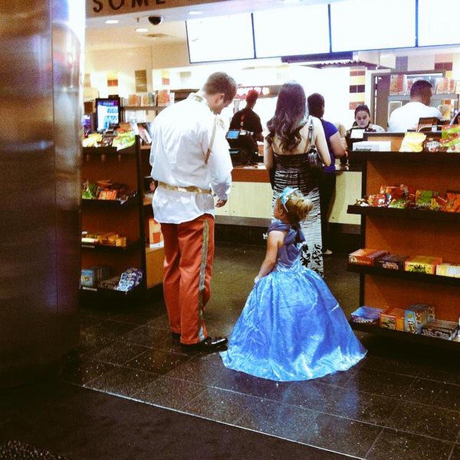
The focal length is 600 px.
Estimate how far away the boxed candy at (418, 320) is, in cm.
393.8
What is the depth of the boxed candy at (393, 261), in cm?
393.9
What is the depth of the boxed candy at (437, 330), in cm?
387.1
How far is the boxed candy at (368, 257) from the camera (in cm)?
405.5
